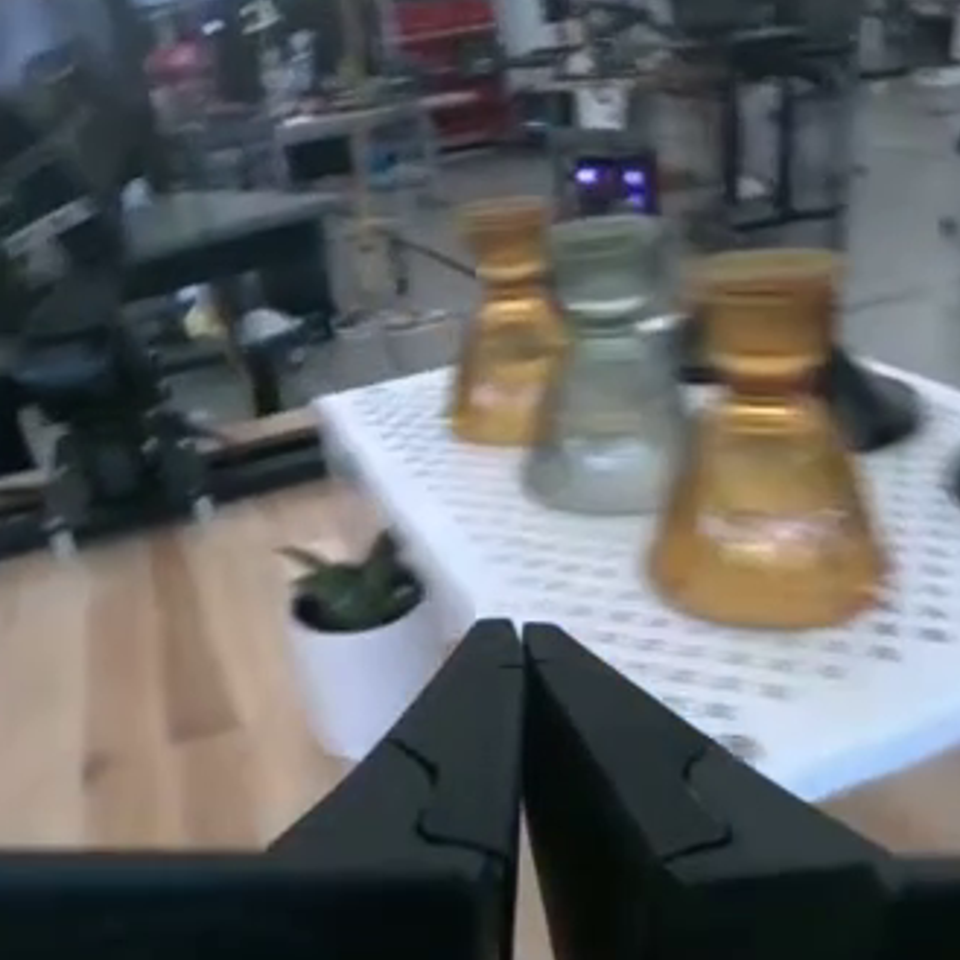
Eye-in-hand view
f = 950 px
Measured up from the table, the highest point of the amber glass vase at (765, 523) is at 24.4 cm.
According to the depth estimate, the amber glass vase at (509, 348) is 39.8 cm from the camera.
